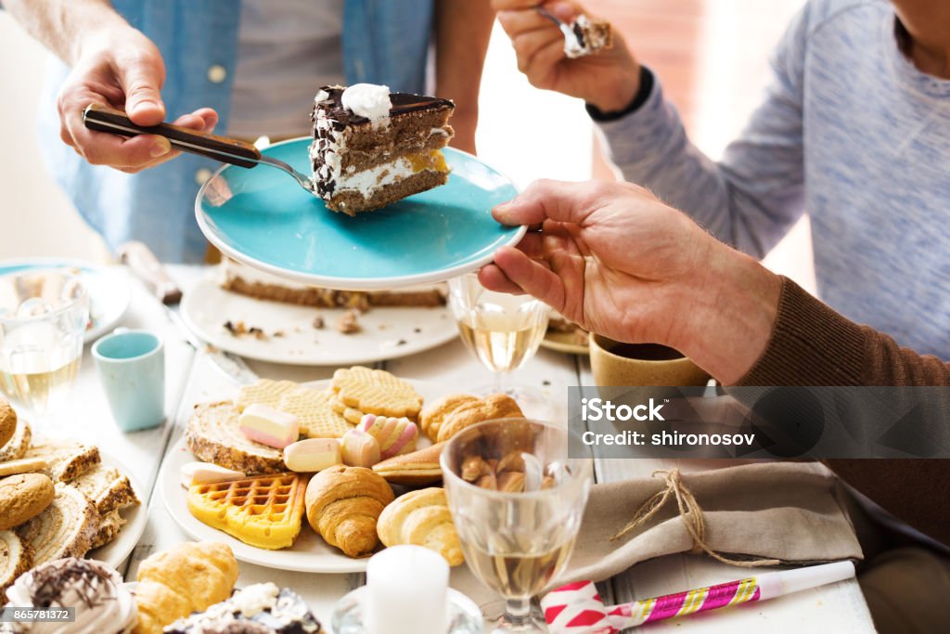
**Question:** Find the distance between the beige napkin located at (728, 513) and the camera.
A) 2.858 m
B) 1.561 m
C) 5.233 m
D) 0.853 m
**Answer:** D

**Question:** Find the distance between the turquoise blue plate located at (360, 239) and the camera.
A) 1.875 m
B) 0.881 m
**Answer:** B

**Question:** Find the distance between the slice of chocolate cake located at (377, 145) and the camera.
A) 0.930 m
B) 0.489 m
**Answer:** A

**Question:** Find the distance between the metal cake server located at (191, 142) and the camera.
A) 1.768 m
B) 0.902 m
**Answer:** B

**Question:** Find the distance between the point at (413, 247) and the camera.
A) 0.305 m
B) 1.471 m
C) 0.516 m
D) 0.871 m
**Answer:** D

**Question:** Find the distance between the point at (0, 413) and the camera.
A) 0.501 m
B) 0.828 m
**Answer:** B

